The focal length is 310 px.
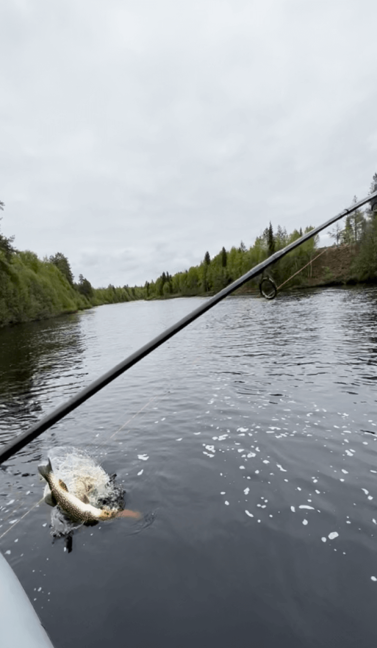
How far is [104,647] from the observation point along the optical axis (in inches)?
184

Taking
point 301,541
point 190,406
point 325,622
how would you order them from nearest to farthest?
point 325,622 → point 301,541 → point 190,406

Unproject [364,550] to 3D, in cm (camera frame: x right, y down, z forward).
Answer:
(333, 428, 586)

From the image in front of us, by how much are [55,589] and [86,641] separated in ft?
4.28

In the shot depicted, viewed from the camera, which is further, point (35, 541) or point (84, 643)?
point (35, 541)

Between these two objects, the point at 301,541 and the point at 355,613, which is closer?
the point at 355,613

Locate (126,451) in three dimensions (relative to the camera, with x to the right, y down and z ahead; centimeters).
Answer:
(-214, 438, 1069)

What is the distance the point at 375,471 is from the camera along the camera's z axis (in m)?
8.18

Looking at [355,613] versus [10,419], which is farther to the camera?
[10,419]

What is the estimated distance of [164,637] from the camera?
15.7ft

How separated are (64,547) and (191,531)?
278cm

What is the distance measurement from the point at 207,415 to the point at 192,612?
796cm

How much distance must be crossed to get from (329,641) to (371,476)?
4.45 metres

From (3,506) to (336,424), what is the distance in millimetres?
10625

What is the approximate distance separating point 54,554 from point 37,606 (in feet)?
3.84

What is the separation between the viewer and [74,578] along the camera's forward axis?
19.4ft

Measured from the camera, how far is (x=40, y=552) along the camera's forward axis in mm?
6723

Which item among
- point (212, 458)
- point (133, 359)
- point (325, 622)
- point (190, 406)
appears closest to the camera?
point (133, 359)

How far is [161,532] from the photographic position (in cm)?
689

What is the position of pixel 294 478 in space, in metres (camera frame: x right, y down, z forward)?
(2.80, 4.07, 8.20)

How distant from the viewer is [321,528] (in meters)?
6.52

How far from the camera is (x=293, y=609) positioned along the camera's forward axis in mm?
4969

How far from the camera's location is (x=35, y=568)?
6.29 meters
